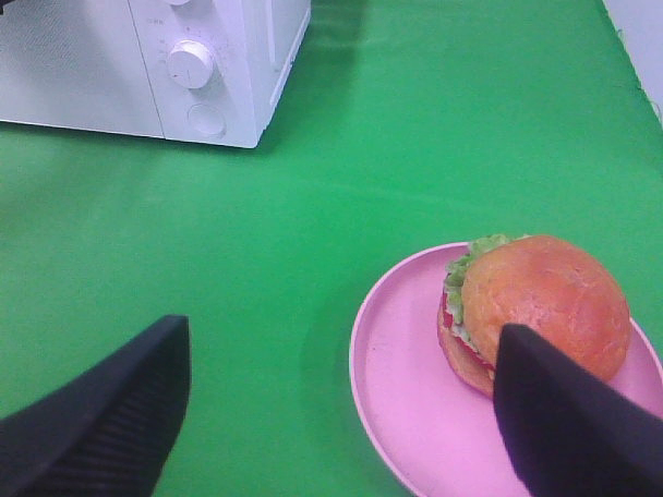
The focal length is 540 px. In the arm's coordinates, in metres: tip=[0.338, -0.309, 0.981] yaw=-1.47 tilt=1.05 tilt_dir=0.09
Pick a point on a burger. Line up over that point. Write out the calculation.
Burger: at (540, 307)
Where the gripper would land: below the image
Offset right in the image ≈ 0.116 m
Offset up in the image ≈ 0.101 m
Image right, in the arm's axes = (cos(yaw), sin(yaw)) = (cos(-1.47), sin(-1.47)) = (0.101, -0.995)
Image up, in the arm's axes = (-sin(yaw), cos(yaw)) = (0.995, 0.101)
Move = offset right × image right + offset up × image up = 0.116 × (0.101, -0.995) + 0.101 × (0.995, 0.101) = (0.112, -0.105) m
Target = tip + move = (0.338, -0.309) + (0.112, -0.105) = (0.450, -0.414) m
Length of the move = √(0.112² + (-0.105)²) = 0.154 m
Lined up to begin with (within 0.02 m)? 0.154 ≥ 0.02, so no
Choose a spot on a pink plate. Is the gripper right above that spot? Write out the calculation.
Pink plate: at (402, 399)
Where the gripper would land: below the image
Offset right in the image ≈ 0.048 m
Offset up in the image ≈ 0.082 m
Image right, in the arm's axes = (cos(yaw), sin(yaw)) = (cos(-1.47), sin(-1.47)) = (0.101, -0.995)
Image up, in the arm's axes = (-sin(yaw), cos(yaw)) = (0.995, 0.101)
Move = offset right × image right + offset up × image up = 0.048 × (0.101, -0.995) + 0.082 × (0.995, 0.101) = (0.086, -0.039) m
Target = tip + move = (0.338, -0.309) + (0.086, -0.039) = (0.424, -0.348) m
Length of the move = √(0.086² + (-0.039)²) = 0.094 m
Lined up (within 0.02 m)? 0.094 ≥ 0.02, so no
